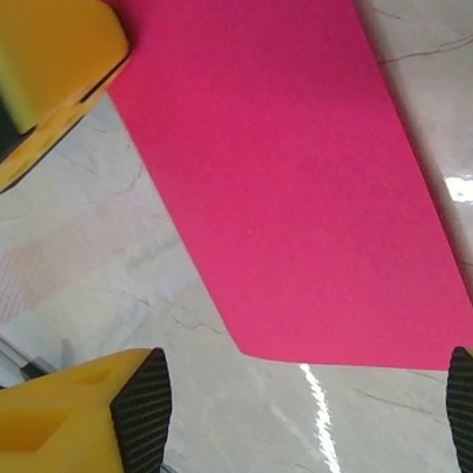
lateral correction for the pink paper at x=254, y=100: left 0.5 in
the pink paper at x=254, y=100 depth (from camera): 5.4 in
